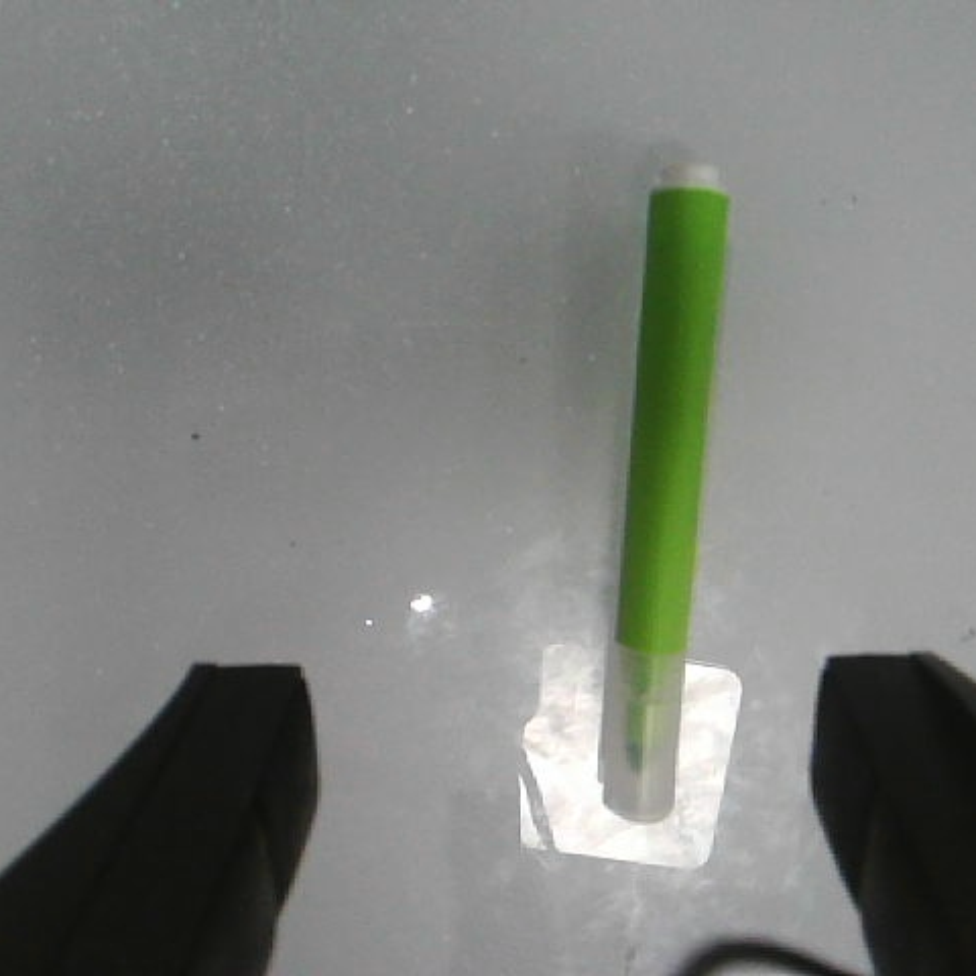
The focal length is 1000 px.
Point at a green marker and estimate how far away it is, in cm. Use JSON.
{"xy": [686, 204], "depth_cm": 19.2}
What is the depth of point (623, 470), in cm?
21.3
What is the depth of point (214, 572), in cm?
21.0
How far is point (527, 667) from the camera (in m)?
0.22
